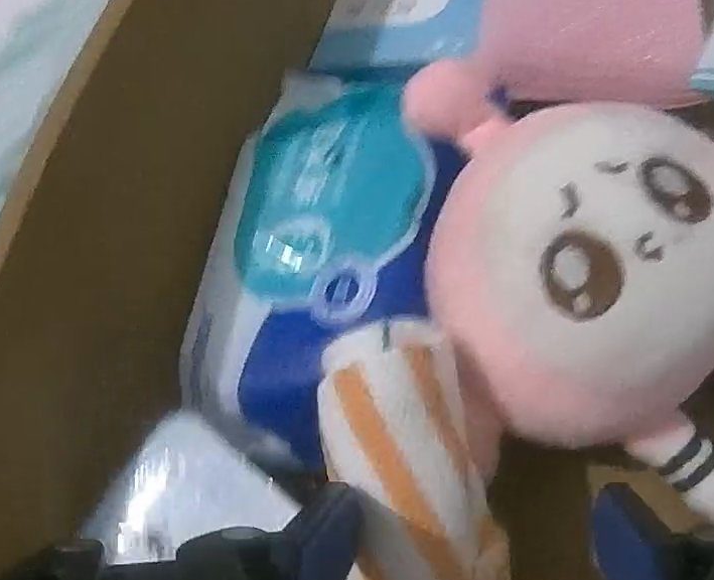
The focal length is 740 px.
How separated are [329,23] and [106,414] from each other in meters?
0.187

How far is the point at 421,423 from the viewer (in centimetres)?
15.2

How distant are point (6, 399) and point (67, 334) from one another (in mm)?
26

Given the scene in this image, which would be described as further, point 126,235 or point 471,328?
point 126,235

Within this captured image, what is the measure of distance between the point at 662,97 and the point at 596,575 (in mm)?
160

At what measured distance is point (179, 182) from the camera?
0.233 metres

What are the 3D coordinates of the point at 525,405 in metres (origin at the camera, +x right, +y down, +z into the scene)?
(0.040, 0.028, 0.177)

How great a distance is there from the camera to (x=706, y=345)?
0.171 m

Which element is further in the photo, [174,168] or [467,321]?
[174,168]

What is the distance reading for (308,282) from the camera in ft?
0.728

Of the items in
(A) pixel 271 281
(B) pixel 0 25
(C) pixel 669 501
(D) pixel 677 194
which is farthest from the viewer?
(B) pixel 0 25

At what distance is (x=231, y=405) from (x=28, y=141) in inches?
4.13

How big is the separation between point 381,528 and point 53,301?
10.7 centimetres

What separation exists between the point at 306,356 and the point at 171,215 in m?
0.064

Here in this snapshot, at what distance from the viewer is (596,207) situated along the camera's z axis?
16.7 cm

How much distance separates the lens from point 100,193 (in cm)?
20.3

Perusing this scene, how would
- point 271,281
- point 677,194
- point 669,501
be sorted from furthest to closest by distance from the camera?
1. point 271,281
2. point 669,501
3. point 677,194

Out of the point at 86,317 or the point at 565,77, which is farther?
the point at 565,77

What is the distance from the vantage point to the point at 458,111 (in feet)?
0.701

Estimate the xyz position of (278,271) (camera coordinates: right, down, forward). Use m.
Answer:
(-0.024, -0.006, 0.228)

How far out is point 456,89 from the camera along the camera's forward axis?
213 millimetres

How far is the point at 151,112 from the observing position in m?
0.220

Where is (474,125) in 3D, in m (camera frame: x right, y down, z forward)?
(0.033, -0.048, 0.214)
